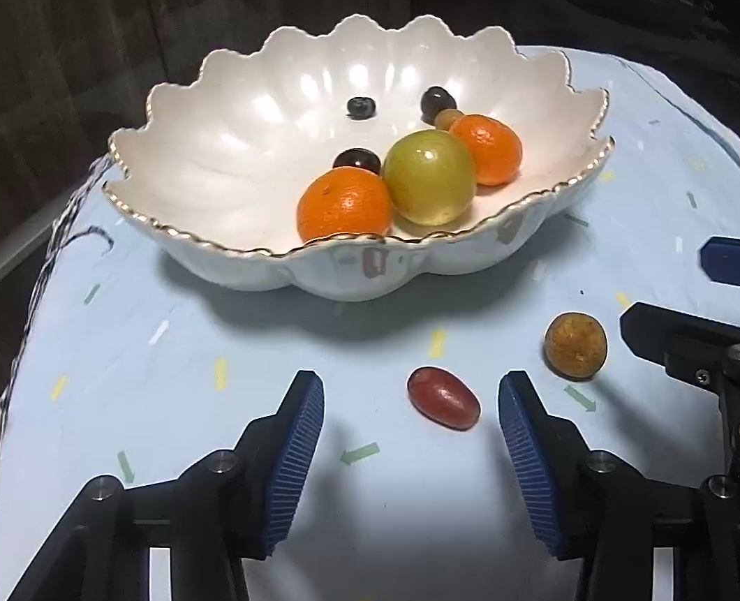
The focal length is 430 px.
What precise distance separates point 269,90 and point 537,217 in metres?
0.24

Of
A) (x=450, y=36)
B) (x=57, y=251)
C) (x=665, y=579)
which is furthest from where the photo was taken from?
(x=450, y=36)

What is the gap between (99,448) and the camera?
15.9cm

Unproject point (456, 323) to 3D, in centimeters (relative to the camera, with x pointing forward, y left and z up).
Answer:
(18.8, -3.8, -1.0)

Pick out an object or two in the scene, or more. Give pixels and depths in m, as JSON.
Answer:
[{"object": "green fruit", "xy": [430, 176], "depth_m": 0.192}, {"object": "red oval fruit", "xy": [443, 398], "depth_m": 0.153}, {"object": "black oven", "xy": [625, 5], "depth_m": 0.355}, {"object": "light blue cloth", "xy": [171, 354], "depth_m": 0.190}, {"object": "white scalloped bowl", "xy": [220, 144], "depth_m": 0.275}, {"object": "round brown fruit", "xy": [576, 345], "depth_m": 0.153}]

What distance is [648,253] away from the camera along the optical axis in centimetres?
20.0

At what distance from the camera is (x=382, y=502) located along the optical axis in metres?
0.14

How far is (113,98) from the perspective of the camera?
15.18 inches

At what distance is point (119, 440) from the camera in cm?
16.2

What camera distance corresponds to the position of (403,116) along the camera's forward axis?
0.985 ft

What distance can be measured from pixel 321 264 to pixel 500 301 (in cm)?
9.6

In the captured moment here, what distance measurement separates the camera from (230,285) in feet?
0.55

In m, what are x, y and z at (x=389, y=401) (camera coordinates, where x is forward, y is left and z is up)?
(0.168, -0.007, -0.040)

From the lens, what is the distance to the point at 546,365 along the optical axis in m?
0.17

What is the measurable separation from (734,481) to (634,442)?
90 mm

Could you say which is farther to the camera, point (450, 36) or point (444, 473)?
point (450, 36)

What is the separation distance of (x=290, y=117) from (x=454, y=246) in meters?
0.22

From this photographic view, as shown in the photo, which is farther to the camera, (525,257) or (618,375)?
(525,257)
